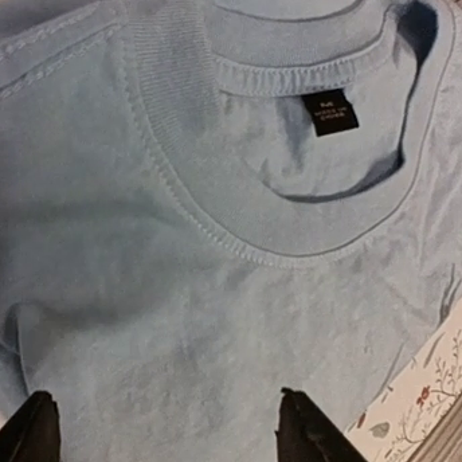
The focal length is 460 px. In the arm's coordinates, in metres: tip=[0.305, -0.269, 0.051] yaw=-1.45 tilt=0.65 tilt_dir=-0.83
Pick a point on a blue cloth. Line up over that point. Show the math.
Blue cloth: at (101, 204)
Where the gripper would land: (110, 360)
Gap right in the image ≈ -0.002 m
Gap up in the image ≈ 0.044 m
Image right, in the arm's axes = (cos(yaw), sin(yaw)) = (cos(-1.45), sin(-1.45)) = (0.121, -0.993)
Image up, in the arm's axes = (-sin(yaw), cos(yaw)) = (0.993, 0.121)
Move = gap right × image right + gap up × image up = -0.002 × (0.121, -0.993) + 0.044 × (0.993, 0.121) = (0.043, 0.007) m
New position = tip + move = (0.305, -0.269) + (0.043, 0.007) = (0.348, -0.262) m
Distance to move = √(0.043² + 0.007²) = 0.044 m
Lined up already (within 0.02 m)? 0.044 ≥ 0.02, so no
